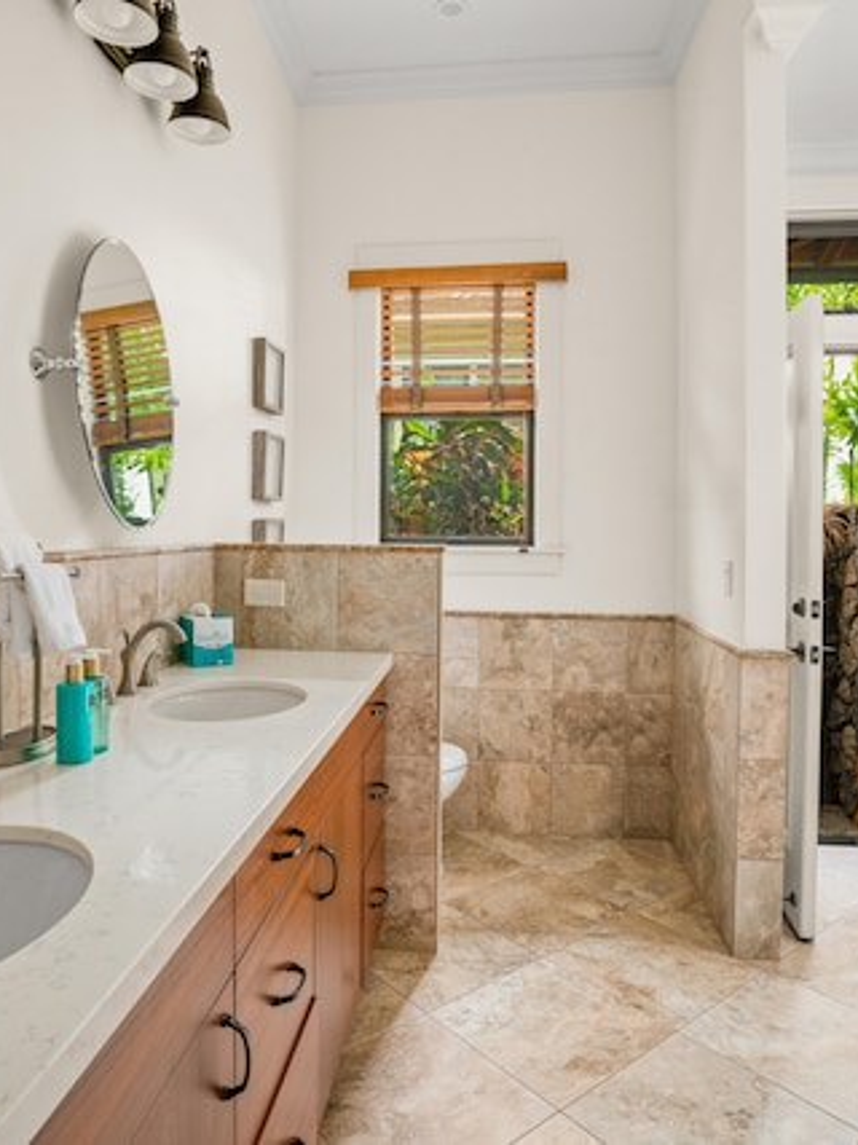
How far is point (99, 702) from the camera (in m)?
1.30
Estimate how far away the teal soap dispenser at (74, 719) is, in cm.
122.8
